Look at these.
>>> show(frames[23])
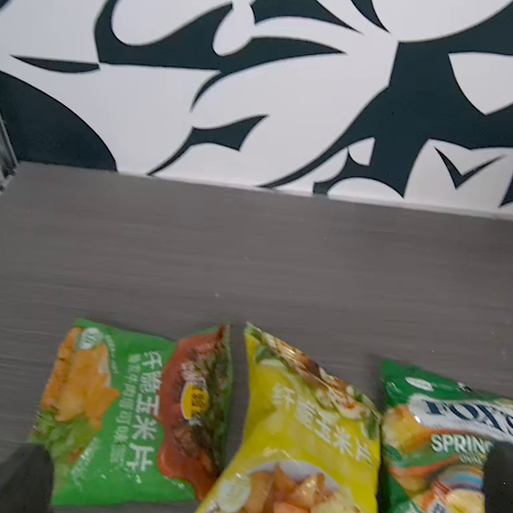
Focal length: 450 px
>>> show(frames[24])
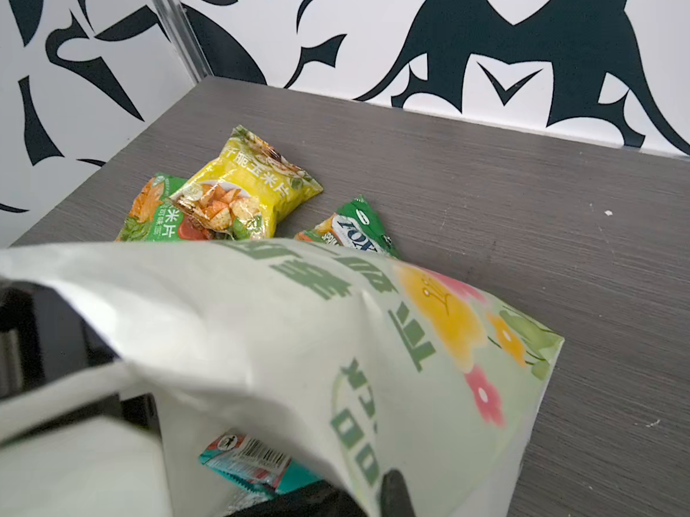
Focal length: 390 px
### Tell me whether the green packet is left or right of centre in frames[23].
Right

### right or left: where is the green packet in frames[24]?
Left

